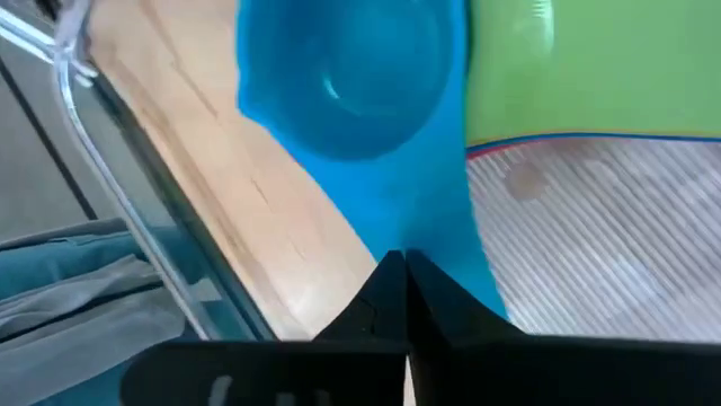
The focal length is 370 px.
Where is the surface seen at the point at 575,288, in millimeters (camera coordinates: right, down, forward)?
(87, 34, 153)

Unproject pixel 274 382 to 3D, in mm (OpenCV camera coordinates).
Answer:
(-9, 17, 35)

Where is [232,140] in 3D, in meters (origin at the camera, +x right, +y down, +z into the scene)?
(-0.079, -0.039, 0.217)

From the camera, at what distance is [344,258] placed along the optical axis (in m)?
0.199

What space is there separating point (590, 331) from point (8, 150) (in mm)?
2333

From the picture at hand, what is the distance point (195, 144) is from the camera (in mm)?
230

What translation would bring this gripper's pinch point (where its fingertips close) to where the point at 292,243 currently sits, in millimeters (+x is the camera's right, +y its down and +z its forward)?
(-53, 3, 103)

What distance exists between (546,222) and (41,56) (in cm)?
32.8

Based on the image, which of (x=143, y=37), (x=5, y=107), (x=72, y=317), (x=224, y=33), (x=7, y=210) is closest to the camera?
(x=224, y=33)

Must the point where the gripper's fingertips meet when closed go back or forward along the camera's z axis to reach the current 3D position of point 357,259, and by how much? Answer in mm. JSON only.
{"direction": "forward", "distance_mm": 86}

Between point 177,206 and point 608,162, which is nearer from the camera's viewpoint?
point 608,162

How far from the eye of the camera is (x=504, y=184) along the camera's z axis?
0.515 ft

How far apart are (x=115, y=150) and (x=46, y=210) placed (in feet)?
6.149

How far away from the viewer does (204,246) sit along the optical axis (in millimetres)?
245

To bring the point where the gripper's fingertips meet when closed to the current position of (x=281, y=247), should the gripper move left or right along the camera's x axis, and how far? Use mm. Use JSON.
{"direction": "left", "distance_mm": 61}

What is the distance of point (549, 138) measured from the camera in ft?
0.478

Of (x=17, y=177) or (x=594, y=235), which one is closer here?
(x=594, y=235)

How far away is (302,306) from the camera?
0.715 ft

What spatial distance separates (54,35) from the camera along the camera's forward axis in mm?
242

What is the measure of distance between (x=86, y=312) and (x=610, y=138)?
67.1 cm

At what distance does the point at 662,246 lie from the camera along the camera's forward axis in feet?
0.450

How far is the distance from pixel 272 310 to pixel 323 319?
0.038 metres

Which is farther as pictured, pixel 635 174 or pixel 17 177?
pixel 17 177

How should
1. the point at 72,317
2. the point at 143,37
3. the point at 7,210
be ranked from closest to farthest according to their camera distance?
the point at 143,37 < the point at 72,317 < the point at 7,210

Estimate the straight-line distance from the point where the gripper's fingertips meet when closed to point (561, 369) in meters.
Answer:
0.075

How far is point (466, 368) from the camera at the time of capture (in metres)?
0.055

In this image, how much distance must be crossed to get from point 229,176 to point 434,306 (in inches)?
7.24
